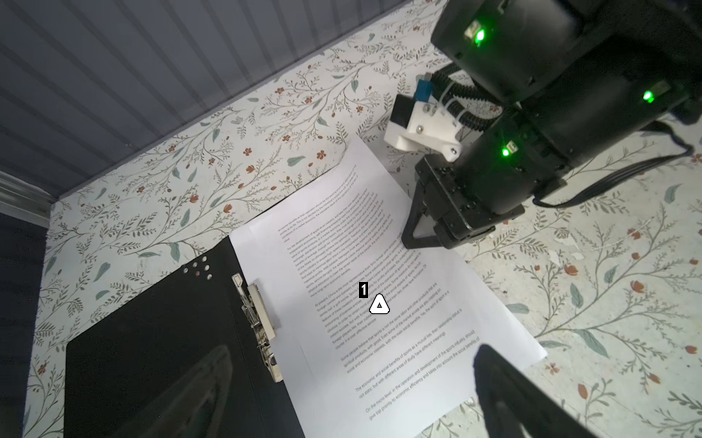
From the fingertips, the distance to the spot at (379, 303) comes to 20.3 cm.
